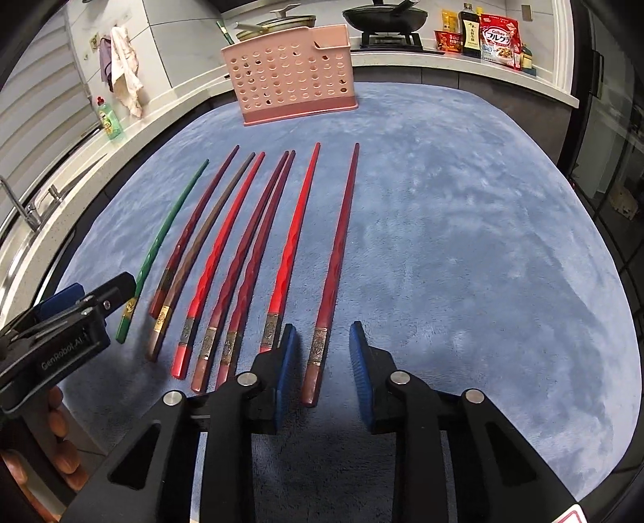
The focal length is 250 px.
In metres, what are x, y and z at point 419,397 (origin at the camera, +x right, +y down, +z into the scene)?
(0.029, 0.039, 0.065)

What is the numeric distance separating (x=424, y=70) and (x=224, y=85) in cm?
61.3

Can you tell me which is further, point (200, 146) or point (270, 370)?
point (200, 146)

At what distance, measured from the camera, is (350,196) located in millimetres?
188

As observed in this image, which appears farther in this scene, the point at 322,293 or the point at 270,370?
the point at 322,293

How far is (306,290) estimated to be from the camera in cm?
14.5

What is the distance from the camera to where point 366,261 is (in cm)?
15.0

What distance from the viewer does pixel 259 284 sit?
0.152 m

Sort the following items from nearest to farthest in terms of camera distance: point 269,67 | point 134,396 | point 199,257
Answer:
point 134,396 < point 199,257 < point 269,67

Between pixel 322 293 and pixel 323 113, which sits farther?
pixel 323 113

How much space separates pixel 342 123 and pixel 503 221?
231 mm

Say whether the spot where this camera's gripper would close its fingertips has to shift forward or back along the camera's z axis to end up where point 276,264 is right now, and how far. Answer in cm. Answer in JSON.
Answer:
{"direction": "forward", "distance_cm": 3.0}

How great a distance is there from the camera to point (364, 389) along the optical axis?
80 millimetres

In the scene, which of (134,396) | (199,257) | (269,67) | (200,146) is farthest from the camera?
(200,146)

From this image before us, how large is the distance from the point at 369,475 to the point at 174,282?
17.4cm

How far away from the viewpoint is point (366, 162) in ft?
0.708

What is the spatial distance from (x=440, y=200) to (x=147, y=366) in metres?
0.243

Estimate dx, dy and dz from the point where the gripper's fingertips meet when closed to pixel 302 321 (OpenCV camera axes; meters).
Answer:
(-0.012, -0.009, 0.004)

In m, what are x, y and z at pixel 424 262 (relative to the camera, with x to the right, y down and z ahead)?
(0.061, -0.005, 0.143)

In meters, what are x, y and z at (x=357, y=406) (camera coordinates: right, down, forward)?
(0.016, 0.063, 0.103)

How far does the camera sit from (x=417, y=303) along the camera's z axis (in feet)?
0.422

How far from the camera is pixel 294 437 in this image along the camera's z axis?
0.098 metres

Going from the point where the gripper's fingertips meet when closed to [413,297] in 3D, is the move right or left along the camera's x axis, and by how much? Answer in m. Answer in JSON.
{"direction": "right", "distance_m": 0.048}

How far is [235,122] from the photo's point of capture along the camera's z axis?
0.375 m

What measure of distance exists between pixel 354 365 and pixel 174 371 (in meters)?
0.103

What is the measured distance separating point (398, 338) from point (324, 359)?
3.9cm

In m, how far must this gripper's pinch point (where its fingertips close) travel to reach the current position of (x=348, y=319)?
0.016
